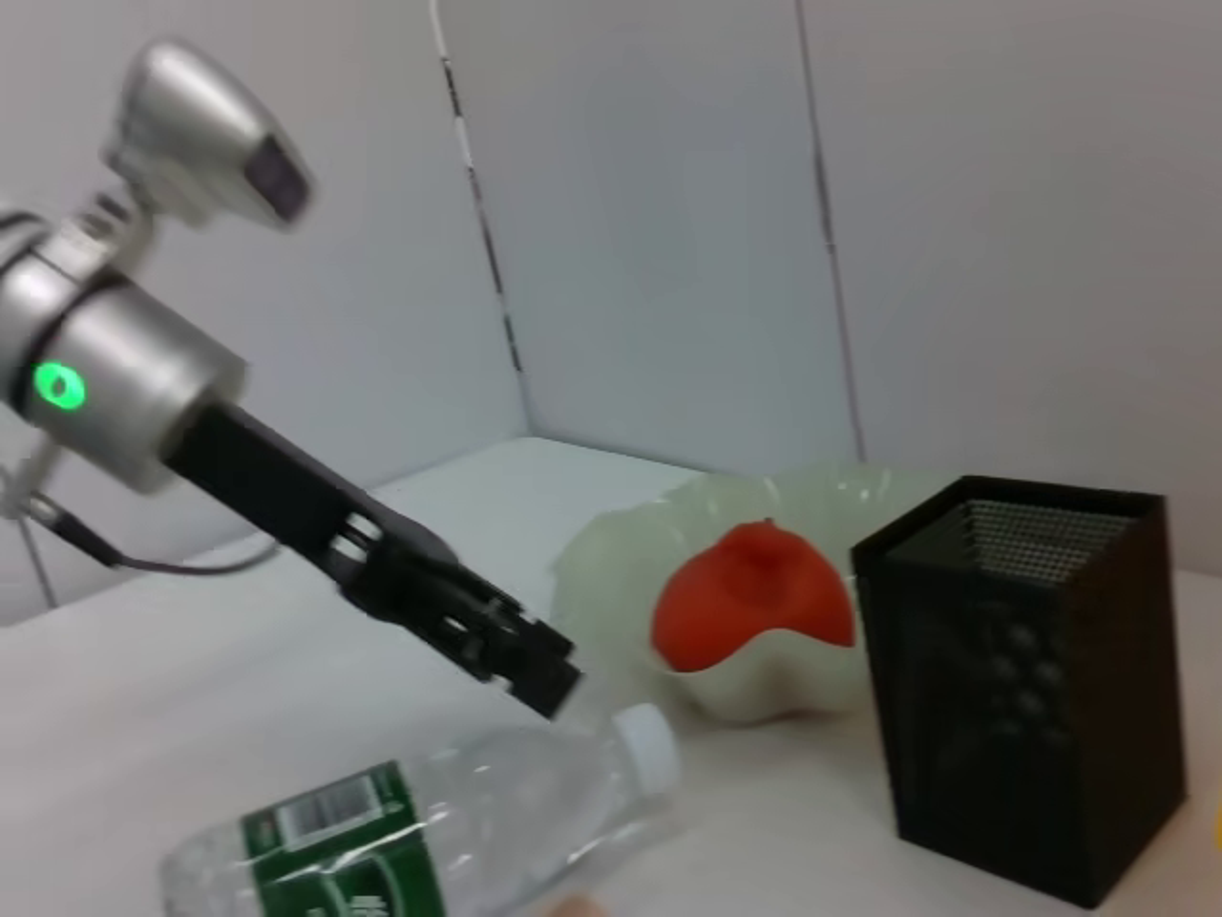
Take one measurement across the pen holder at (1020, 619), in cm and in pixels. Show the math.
Physical size ≈ 9.4 cm
Edges: (877, 703), (1176, 681)
Apparent size = √((1176 − 877)² + (703 − 681)²) = 300 px
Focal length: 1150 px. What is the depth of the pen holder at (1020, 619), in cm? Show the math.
Distance from the camera = focal length × physical size ÷ apparent size = 1150 × 9.4 ÷ 300 = 36.0 cm
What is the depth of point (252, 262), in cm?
86.5
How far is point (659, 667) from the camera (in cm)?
47.9
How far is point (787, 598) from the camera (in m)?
0.48
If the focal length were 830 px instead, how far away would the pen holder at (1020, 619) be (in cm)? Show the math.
Distance from the camera = focal length × physical size ÷ apparent size = 830 × 9.4 ÷ 300 = 26.0 cm
